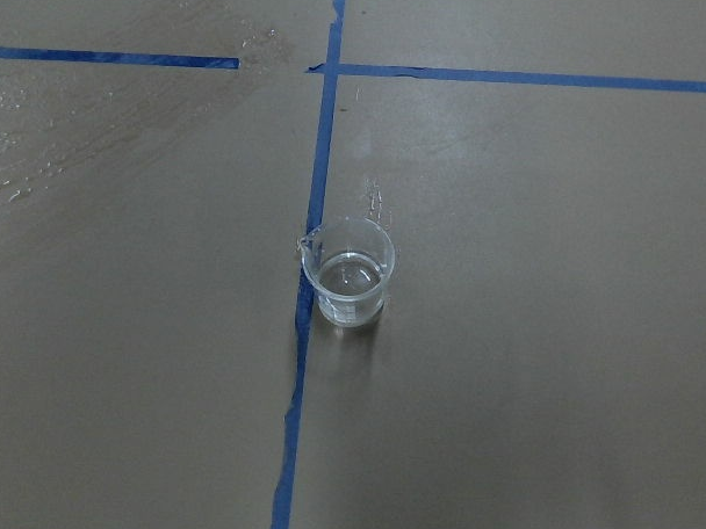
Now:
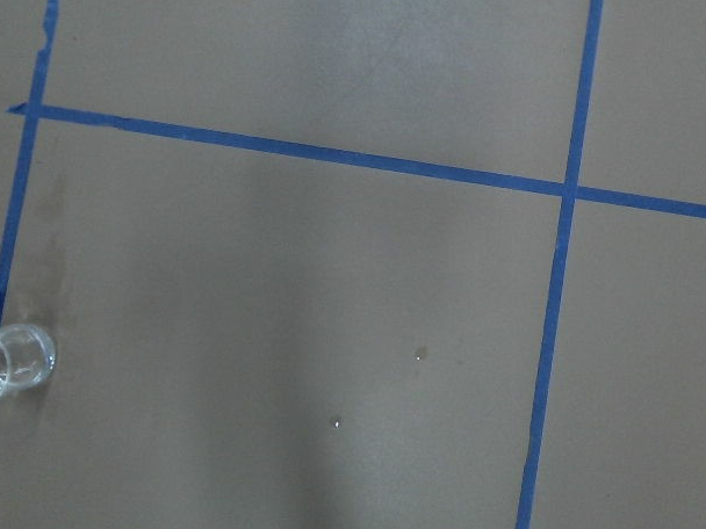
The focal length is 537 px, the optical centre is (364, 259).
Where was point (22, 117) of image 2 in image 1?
[321, 75]
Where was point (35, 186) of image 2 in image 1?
[341, 130]
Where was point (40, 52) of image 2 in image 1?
[332, 25]
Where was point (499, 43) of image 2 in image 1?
out of view
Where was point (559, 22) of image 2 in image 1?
out of view
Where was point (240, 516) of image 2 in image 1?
[636, 461]
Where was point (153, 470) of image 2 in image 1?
[517, 412]
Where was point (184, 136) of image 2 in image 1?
[479, 78]
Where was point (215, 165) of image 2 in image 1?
[514, 99]
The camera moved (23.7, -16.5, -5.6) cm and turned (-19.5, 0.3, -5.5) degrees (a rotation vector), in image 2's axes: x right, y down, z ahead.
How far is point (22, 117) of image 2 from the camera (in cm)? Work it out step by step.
Same point in image 1: (321, 75)
Lens distortion: small
Without the rotation = (321, 75) rotated by (19.5, -0.3, 5.5) degrees = (341, -171)
Disparity in x = 341 − 22 = 319 px
Pixels from centre = 341 − 364 = -23 px
Depth = (focal length × move right − pixels from centre × move ahead) / disparity = (537 × 23.7 − (-23) × (-5.6)) / 319 = (12726.9 − 128.8) / 319 = 12598.1 / 319 = 39.5 cm
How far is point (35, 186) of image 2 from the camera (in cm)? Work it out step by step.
Same point in image 1: (341, 130)
Lens distortion: small
Without the rotation = (341, 130) rotated by (19.5, -0.3, 5.5) degrees = (359, -92)
Disparity in x = 359 − 35 = 324 px
Pixels from centre = 359 − 364 = -5 px
Depth = (focal length × move right − pixels from centre × move ahead) / disparity = (537 × 23.7 − (-5) × (-5.6)) / 324 = (12726.9 − 28) / 324 = 12698.9 / 324 = 39.2 cm
